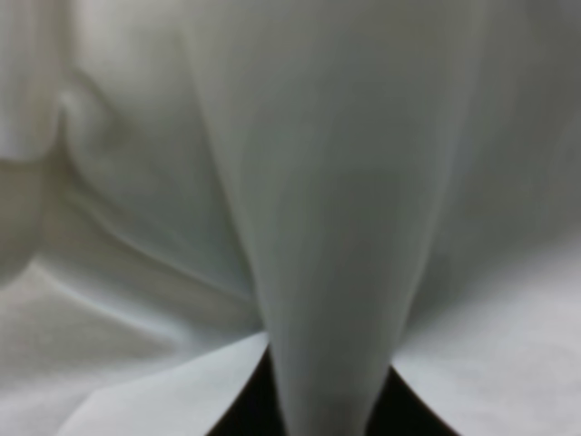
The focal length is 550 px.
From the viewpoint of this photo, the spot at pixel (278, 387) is 0.092 meters away.
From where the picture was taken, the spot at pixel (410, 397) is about 0.088 meters away.
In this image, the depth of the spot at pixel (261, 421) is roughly 0.082 meters.
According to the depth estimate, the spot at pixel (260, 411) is 0.085 meters from the camera.
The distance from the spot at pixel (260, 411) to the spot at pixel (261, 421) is 0.002 meters.
